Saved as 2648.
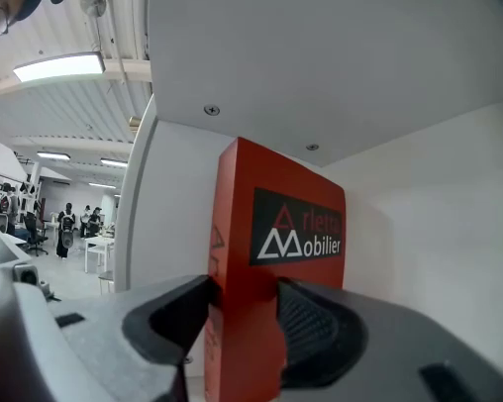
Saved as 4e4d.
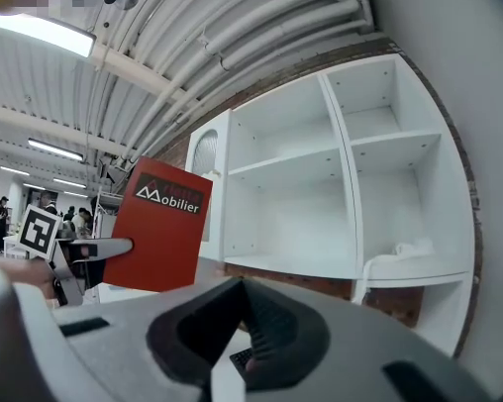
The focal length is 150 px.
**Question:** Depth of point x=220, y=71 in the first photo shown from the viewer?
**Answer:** It's 3.5 inches away.

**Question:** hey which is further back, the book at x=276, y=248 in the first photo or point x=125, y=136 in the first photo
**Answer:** Point x=125, y=136 in the first photo is farther.

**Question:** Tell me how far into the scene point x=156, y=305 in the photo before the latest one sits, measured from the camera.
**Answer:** Roughly 1.8 inches.

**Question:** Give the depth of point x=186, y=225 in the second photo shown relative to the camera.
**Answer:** I'd say 11.5 inches.

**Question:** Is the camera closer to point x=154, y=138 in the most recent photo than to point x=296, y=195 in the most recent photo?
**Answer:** No.

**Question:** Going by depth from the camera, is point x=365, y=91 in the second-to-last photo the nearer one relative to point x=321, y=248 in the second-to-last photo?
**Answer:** Yes.

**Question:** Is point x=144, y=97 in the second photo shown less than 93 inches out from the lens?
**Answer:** Yes.

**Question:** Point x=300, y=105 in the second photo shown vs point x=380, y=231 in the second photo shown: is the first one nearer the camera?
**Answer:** No.

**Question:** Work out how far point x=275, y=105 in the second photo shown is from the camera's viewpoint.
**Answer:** About 22.7 inches from the camera.

